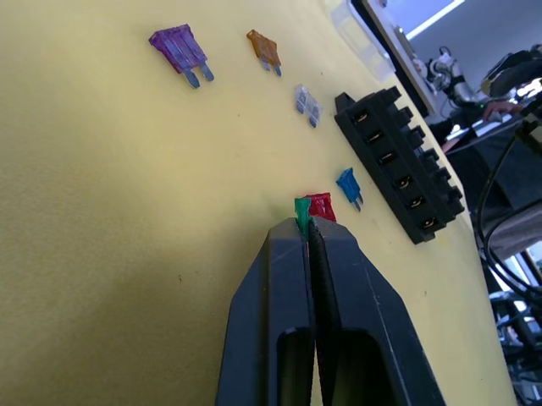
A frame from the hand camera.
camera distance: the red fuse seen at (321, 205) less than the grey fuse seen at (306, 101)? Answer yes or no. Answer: yes
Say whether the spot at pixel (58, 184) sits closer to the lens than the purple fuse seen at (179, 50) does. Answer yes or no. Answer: yes
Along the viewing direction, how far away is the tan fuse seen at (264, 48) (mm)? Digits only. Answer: 177
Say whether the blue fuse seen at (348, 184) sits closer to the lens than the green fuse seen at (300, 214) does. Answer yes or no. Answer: no
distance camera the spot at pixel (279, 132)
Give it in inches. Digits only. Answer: 6.1
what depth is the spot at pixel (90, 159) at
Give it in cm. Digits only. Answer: 7.9
